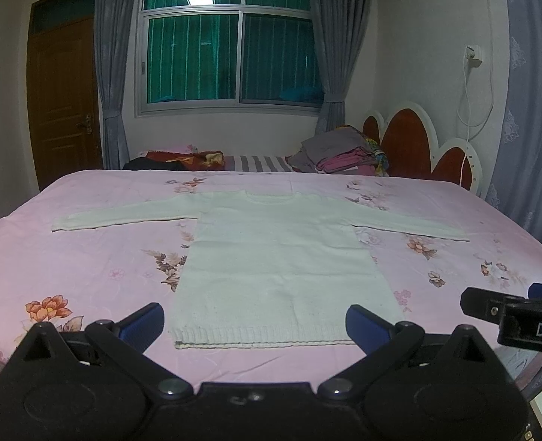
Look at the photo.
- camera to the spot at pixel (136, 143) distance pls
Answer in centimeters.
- About 200.1 centimeters from the camera.
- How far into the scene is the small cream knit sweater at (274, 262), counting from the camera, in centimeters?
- Its depth is about 48.7 centimeters.
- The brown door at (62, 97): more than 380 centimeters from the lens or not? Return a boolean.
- false
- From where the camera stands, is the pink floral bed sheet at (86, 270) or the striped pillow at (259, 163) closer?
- Should be the pink floral bed sheet.
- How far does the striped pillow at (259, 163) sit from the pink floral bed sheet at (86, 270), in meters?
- It's about 1.684 meters.
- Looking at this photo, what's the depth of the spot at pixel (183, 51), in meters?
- I'd say 1.833 meters.
